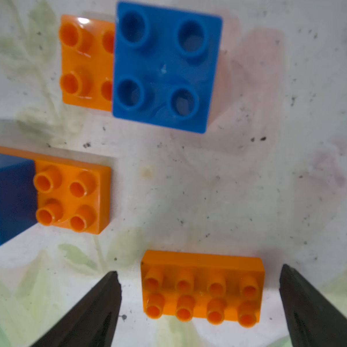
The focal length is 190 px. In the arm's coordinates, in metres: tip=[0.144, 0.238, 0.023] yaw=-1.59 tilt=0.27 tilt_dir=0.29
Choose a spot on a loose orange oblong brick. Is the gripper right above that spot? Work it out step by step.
Loose orange oblong brick: pixel (201, 289)
Where the gripper would land: (201, 274)
Offset right in the picture ≈ 0.001 m
Offset up in the picture ≈ -0.008 m
Picture right, in the arm's axes = (cos(yaw), sin(yaw)) = (cos(-1.59), sin(-1.59)) = (-0.019, -1.000)
Picture up, in the arm's axes = (-sin(yaw), cos(yaw)) = (1.000, -0.019)
Move = offset right · picture right + offset up · picture up = 0.001 · (-0.019, -1.000) + (-0.008) · (1.000, -0.019) = (-0.008, -0.001) m
Goal = tip + move = (0.144, 0.238) + (-0.008, -0.001) = (0.136, 0.237) m
Distance to move = √((-0.008)² + (-0.001)²) = 0.008 m
Lined up (within 0.02 m)? 0.008 < 0.02, so yes
